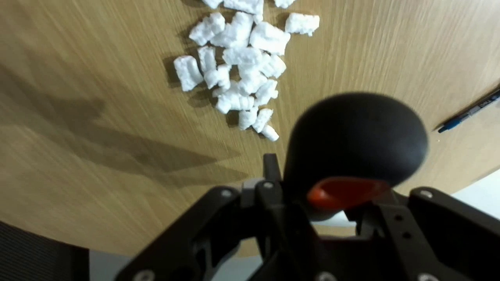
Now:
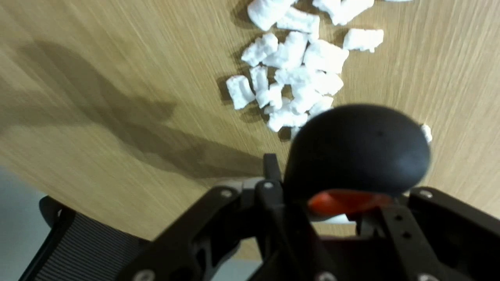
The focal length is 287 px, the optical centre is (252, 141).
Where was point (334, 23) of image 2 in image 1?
[277, 5]
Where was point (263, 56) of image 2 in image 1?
[211, 34]
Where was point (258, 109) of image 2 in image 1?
[206, 93]
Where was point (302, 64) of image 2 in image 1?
[248, 45]
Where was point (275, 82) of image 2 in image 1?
[222, 63]
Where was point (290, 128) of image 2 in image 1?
[238, 112]
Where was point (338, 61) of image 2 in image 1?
[281, 43]
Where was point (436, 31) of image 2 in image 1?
[362, 20]
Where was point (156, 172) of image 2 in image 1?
[96, 165]
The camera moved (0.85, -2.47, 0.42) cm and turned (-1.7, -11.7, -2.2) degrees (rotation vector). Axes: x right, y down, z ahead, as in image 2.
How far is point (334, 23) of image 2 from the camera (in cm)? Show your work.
Match in image 1: (277, 5)
Lens distortion: small
With the camera's turn undone = (277, 5) rotated by (1.7, 11.7, 2.2) degrees = (345, -9)
Parallax in y = -9 - 23 = -32 px
Pixels from centre = -9 - 141 = -150 px
Depth = (focal length * move down - pixels from centre * move ahead) / parallax = (287 * (-2.47) - (-150) * 0.42) / (-32) = (-708.89 - (-63)) / (-32) = -645.89 / (-32) = 20.2 cm
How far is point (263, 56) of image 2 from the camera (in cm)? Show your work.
Match in image 1: (211, 34)
Lens distortion: small
With the camera's turn undone = (211, 34) rotated by (1.7, 11.7, 2.2) degrees = (274, 25)
Parallax in y = 25 - 56 = -31 px
Pixels from centre = 25 - 141 = -116 px
Depth = (focal length * move down - pixels from centre * move ahead) / parallax = (287 * (-2.47) - (-116) * 0.42) / (-31) = (-708.89 - (-48.72)) / (-31) = -660.17 / (-31) = 21.3 cm
